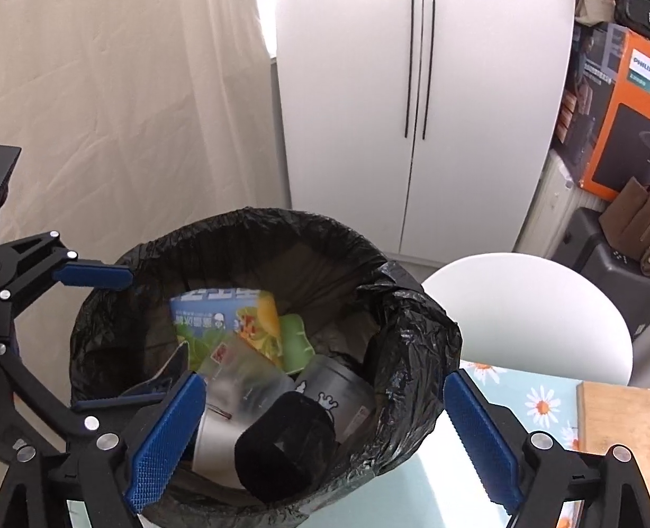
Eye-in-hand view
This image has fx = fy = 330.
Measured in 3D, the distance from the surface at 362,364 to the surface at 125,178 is 56 centimetres.
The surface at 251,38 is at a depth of 83 centimetres.
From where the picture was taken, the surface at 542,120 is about 85 centimetres away.
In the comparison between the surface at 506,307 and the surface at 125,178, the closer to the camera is the surface at 506,307.
